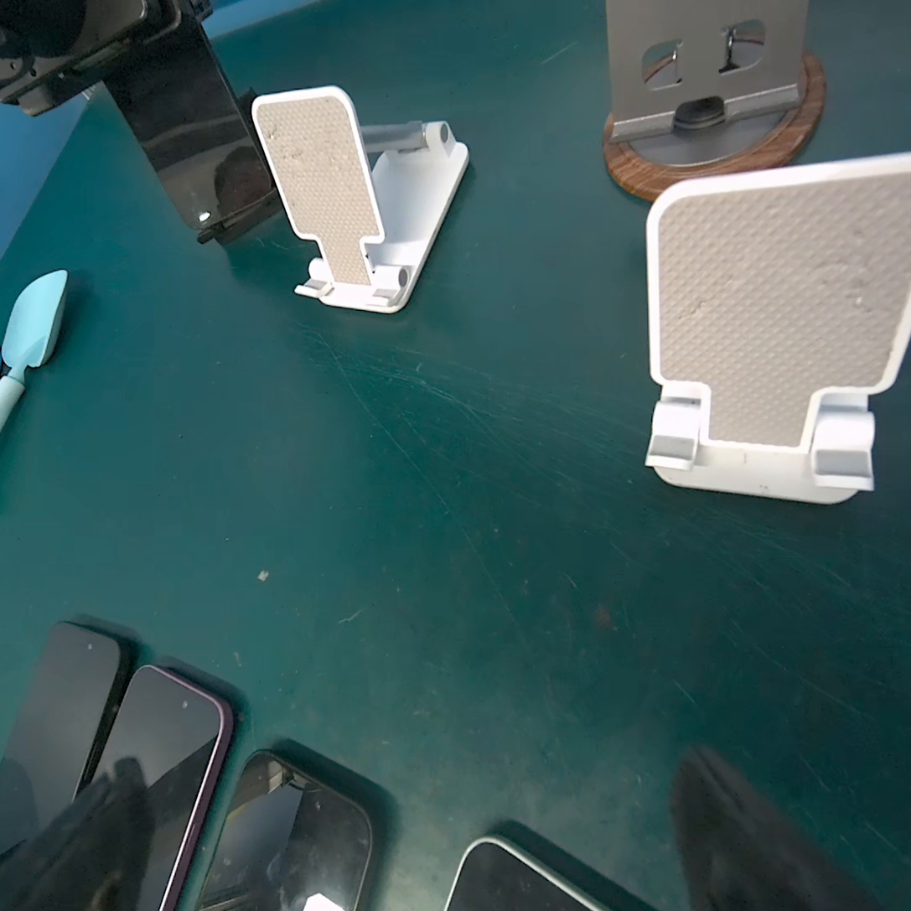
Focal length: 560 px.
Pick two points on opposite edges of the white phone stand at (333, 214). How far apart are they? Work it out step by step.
Real size ≈ 10.0 cm
Endpoints: (307, 295), (362, 127)
Size in the image = √((362 − 307)² + (295 − 127)²) = 177 px
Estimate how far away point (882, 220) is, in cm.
13.6
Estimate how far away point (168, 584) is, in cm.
31.9
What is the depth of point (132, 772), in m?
0.09
